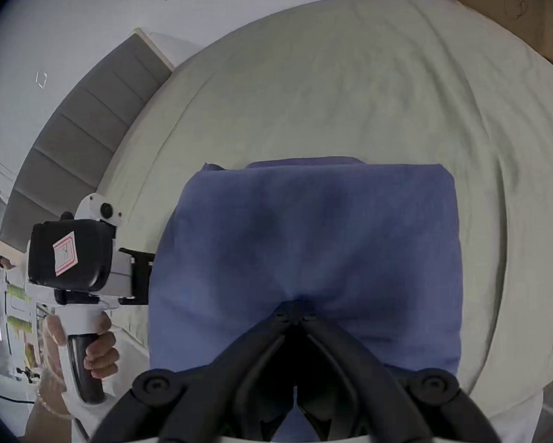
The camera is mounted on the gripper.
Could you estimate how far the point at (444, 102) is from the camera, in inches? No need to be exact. 5 inches
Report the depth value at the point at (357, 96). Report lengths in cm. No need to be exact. 17 centimetres
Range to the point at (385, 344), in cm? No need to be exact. 9 centimetres
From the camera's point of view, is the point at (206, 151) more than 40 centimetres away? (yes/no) No
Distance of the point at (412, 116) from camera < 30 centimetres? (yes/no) Yes
